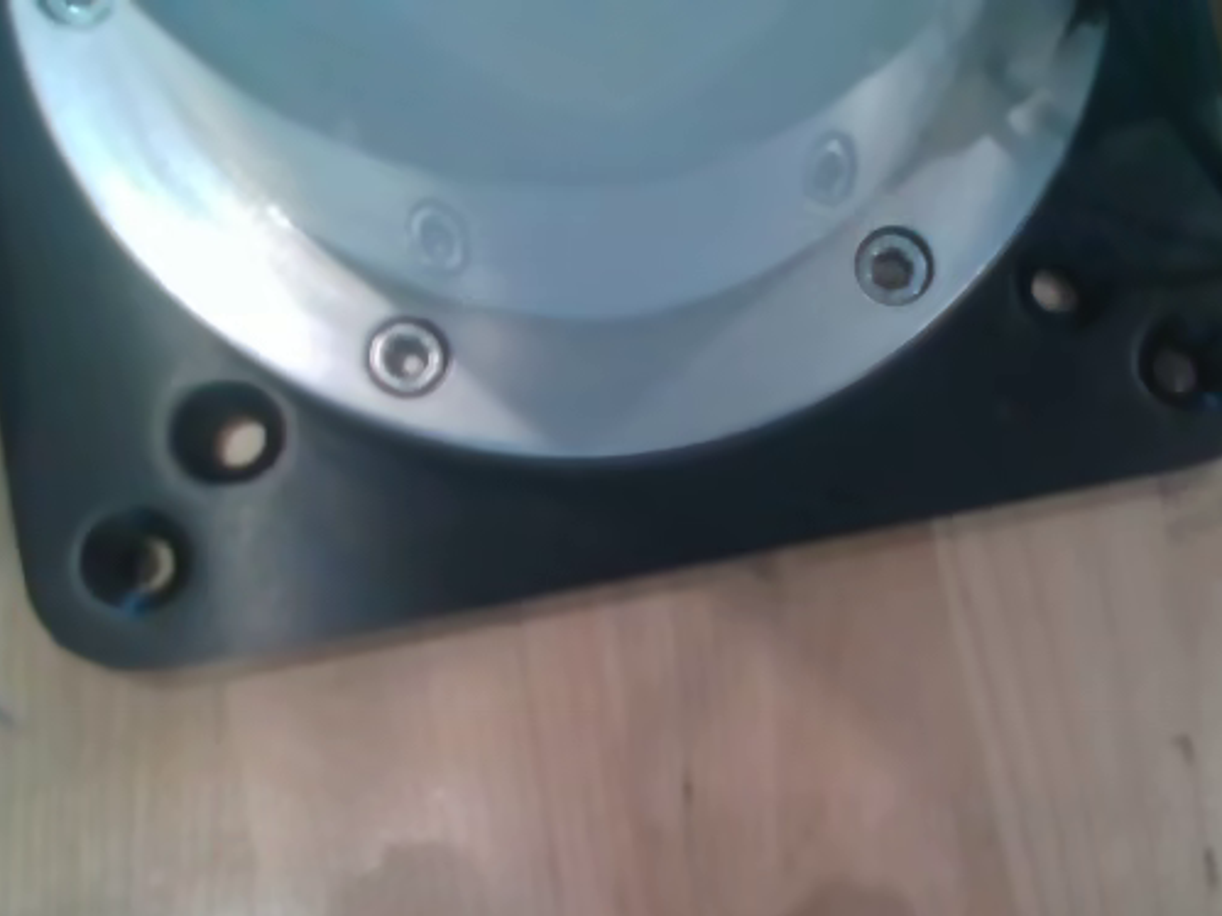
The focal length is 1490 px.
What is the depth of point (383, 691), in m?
0.17
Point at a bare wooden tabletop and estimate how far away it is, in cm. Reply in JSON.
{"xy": [782, 784], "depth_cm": 17.3}
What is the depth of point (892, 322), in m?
0.16
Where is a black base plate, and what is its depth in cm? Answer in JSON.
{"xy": [706, 488], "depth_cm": 15.8}
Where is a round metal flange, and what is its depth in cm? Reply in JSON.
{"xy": [584, 199], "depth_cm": 10.2}
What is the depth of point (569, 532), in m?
0.16
